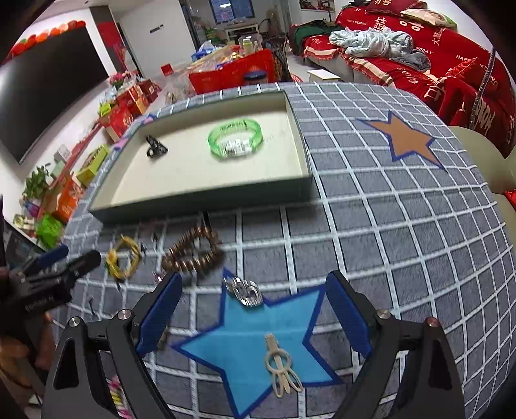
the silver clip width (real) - 18 mm
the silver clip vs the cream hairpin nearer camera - The cream hairpin
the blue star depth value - 136 mm
